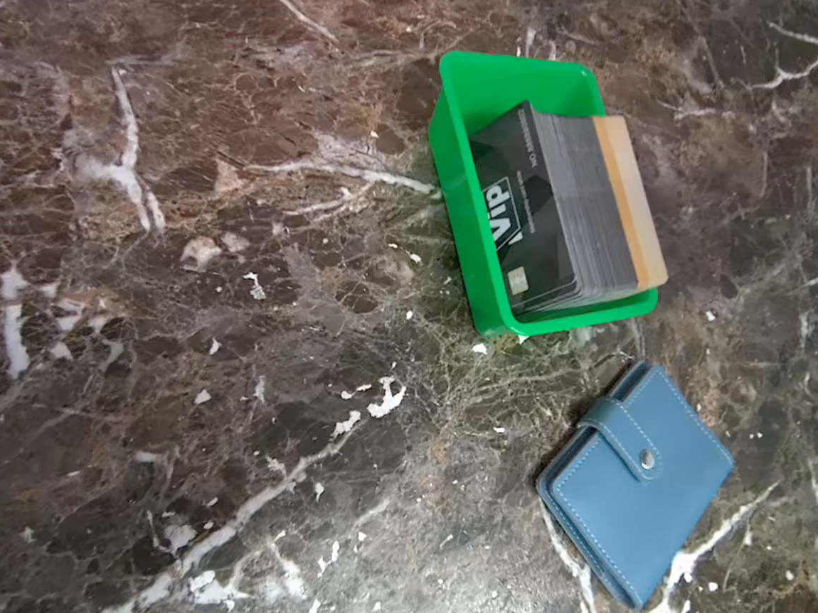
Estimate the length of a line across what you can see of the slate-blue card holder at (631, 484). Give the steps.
True size ~ 8.1 cm
Opposite edges: (574, 436), (695, 525)
Apparent size = sqrt((695 - 574)**2 + (525 - 436)**2) = 150 px
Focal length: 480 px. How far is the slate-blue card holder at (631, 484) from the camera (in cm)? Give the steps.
Distance from the camera = focal length * true size / apparent size = 480 * 8.1 / 150 = 25.9 cm
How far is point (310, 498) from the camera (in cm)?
20.4
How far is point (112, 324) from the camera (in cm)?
18.9
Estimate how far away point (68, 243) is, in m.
0.189
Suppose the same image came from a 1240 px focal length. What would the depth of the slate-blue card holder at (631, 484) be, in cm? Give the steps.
Distance from the camera = focal length * true size / apparent size = 1240 * 8.1 / 150 = 67.0 cm
